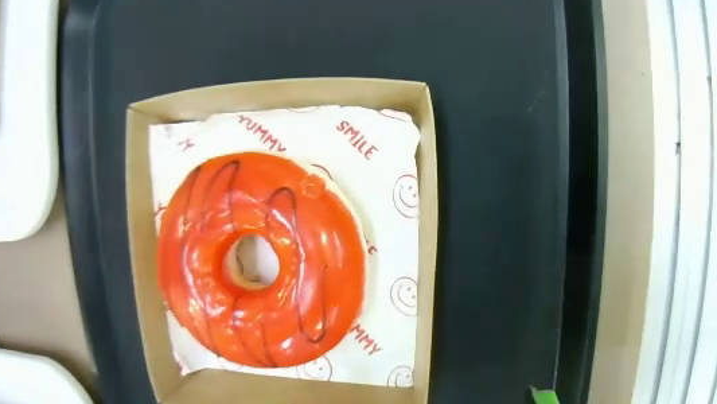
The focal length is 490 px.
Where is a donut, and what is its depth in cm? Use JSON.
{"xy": [281, 323], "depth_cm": 19.3}
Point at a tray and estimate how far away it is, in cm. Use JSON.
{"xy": [490, 22], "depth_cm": 18.8}
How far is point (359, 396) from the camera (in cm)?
22.3
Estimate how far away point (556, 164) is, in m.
0.197
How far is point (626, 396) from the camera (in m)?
0.215
